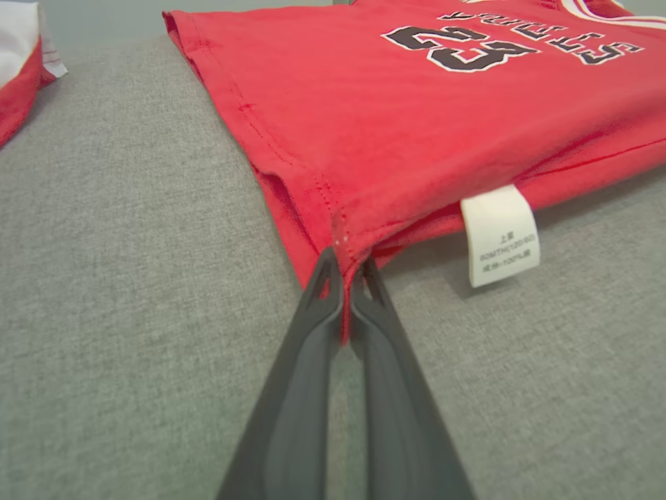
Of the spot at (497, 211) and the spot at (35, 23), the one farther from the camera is the spot at (35, 23).
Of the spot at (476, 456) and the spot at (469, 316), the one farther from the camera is the spot at (469, 316).
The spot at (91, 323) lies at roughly 112 mm from the camera.
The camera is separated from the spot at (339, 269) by 93 mm.
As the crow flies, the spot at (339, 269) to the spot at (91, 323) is 87 mm.
